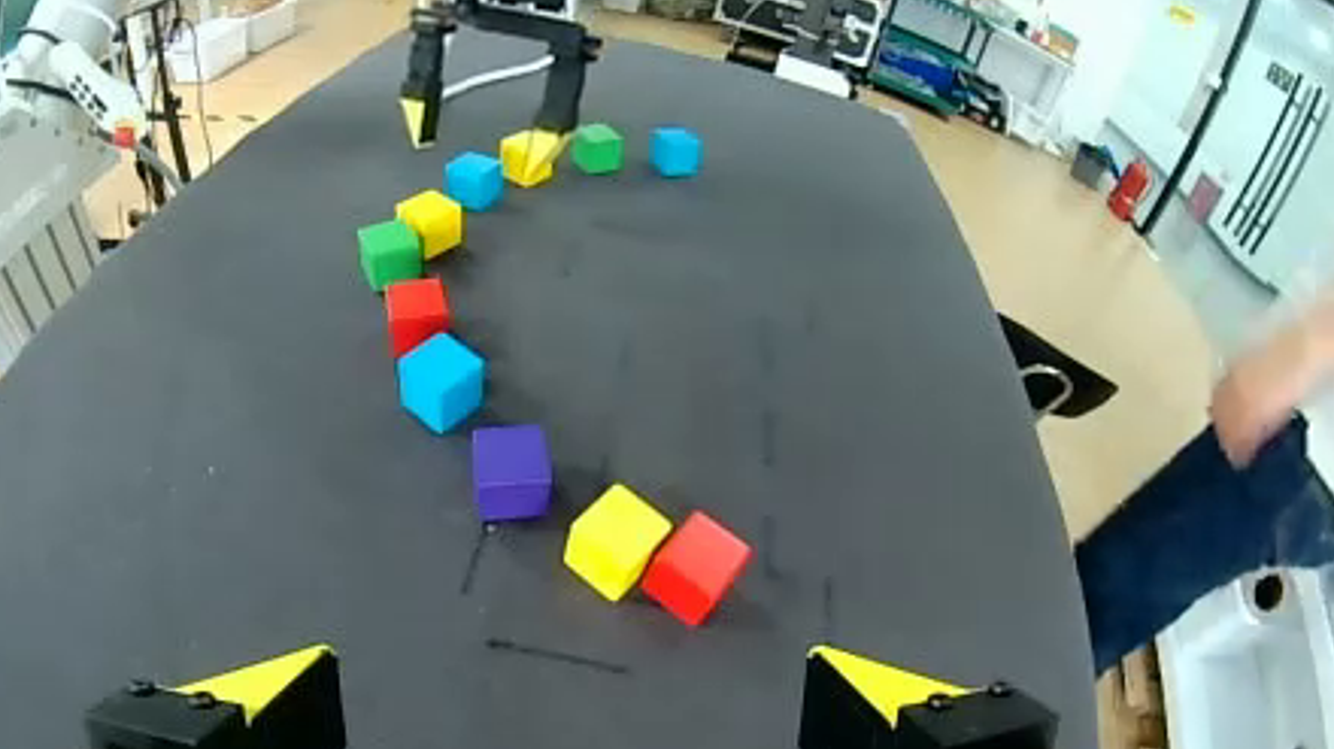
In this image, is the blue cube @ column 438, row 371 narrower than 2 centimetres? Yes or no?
No
